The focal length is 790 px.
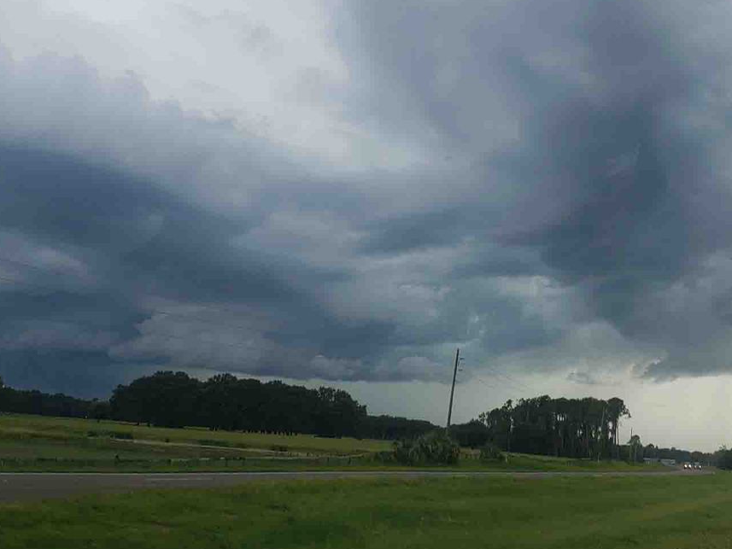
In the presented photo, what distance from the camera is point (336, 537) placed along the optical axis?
63.9ft

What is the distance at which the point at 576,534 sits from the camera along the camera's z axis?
21.4 metres

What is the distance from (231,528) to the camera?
19.0 metres

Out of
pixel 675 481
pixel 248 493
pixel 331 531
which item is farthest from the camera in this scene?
pixel 675 481

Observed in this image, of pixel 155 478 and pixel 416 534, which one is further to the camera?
pixel 155 478

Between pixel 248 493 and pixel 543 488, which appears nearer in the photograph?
pixel 248 493

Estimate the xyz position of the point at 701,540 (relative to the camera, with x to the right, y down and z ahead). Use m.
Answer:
(8.98, 7.14, 20.90)

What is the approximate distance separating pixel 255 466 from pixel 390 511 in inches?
1059

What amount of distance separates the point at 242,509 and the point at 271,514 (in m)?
0.83

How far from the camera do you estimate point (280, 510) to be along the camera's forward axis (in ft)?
74.9

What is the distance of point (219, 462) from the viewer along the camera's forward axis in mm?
54300

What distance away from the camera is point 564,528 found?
2382 centimetres

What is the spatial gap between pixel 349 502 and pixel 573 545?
920 cm

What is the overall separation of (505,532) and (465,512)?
15.7 ft

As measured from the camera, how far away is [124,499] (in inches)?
777

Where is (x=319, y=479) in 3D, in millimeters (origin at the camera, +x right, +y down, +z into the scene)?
(-2070, 9054, 34548)

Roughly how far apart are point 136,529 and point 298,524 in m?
4.75

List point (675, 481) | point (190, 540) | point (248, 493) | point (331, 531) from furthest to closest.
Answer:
point (675, 481), point (248, 493), point (331, 531), point (190, 540)

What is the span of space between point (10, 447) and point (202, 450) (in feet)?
64.6

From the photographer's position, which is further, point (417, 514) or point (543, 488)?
point (543, 488)

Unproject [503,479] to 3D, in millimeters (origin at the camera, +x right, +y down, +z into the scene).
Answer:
(8031, 11995, 45721)

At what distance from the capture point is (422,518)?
24075 millimetres

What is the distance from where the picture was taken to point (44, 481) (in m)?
29.3
